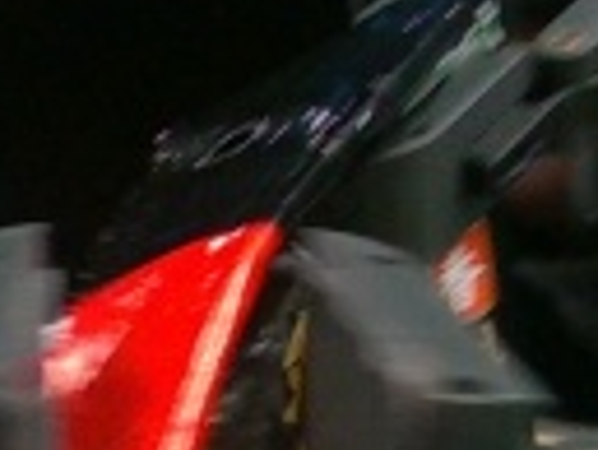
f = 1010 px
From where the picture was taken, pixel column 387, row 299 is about 92 millimeters away.
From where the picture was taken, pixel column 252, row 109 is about 172 millimeters away.
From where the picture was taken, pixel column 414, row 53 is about 171 millimeters away.
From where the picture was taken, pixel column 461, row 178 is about 175 millimeters away.
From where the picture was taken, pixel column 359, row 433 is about 85 millimeters away.
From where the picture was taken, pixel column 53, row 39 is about 1230 millimeters away.
